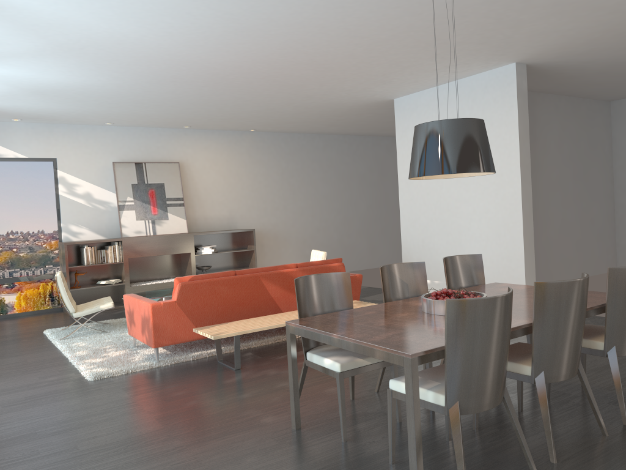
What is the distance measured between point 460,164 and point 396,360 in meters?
1.33

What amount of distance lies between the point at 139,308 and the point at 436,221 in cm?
454

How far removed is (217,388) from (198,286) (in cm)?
121

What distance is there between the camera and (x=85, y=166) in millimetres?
9377

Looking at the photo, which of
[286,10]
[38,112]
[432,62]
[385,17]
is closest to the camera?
[286,10]

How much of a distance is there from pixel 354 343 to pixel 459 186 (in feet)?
17.2

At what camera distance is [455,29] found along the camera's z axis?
212 inches

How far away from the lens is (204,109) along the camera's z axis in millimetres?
8661

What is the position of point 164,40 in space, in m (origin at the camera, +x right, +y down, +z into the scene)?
(-1.43, -1.83, 5.23)

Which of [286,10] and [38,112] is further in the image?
[38,112]

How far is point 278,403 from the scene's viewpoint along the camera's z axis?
406 cm

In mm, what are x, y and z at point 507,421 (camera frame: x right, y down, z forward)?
(1255, 1230, 3493)

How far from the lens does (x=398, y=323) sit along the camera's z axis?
130 inches

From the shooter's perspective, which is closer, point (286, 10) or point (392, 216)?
point (286, 10)

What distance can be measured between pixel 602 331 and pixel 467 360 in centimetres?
171

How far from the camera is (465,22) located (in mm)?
5213

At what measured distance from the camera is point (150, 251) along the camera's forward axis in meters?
9.31

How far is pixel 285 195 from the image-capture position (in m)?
11.6

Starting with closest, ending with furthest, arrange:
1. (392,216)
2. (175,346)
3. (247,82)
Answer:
(175,346)
(247,82)
(392,216)

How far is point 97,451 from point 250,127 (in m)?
8.02

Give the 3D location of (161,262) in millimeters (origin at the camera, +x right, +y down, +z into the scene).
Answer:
(-2641, 555, 9426)

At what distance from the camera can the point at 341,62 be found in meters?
6.34

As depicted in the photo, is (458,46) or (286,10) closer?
(286,10)
